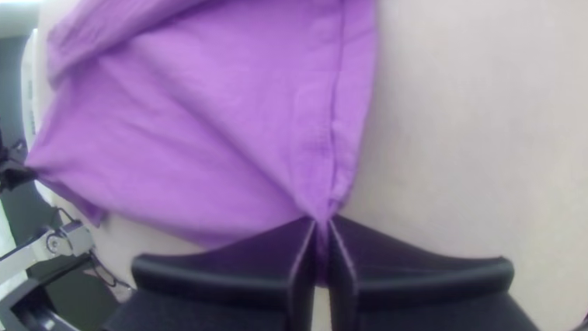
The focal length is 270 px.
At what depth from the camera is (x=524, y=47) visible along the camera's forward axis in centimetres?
10.7

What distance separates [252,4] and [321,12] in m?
0.051

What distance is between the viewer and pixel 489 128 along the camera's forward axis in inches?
5.26

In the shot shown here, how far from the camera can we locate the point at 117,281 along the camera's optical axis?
45.4 cm

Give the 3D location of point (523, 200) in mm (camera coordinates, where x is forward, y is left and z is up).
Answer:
(134, -159, -28)

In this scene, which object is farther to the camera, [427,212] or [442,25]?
[427,212]

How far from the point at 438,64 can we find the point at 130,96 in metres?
0.249

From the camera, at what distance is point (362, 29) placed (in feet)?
0.443

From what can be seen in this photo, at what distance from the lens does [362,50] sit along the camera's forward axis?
13.5 centimetres

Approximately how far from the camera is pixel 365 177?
17.7 centimetres

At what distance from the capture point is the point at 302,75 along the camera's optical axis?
5.86 inches

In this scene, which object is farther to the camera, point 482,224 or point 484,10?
point 482,224

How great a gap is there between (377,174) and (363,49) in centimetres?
8.2

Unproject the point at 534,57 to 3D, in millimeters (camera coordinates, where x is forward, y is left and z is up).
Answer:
(106, -150, 67)

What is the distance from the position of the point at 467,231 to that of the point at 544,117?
0.098 m

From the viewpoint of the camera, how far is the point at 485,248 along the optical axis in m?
0.155

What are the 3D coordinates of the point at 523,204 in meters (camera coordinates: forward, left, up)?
(0.135, -0.159, -0.031)

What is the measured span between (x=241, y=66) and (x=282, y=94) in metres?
0.037

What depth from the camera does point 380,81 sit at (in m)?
0.154

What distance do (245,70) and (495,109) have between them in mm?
162

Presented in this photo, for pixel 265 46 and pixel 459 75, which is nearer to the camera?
pixel 459 75
